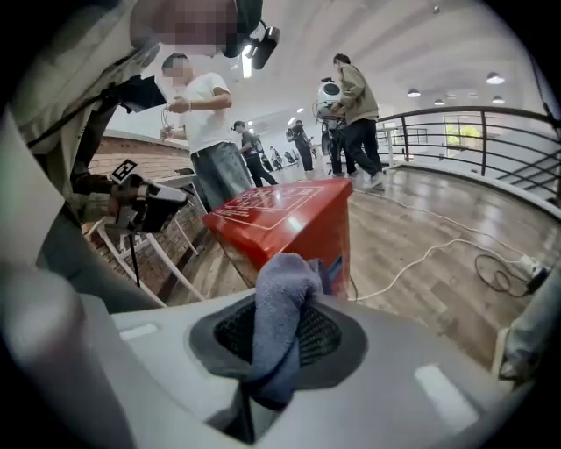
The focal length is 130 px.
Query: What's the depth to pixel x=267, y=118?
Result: about 3440 millimeters
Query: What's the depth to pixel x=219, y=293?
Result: about 807 millimeters
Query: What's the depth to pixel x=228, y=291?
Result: about 805 millimeters
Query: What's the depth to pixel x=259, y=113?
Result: about 3277 millimeters
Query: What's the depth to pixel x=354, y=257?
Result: about 727 millimeters
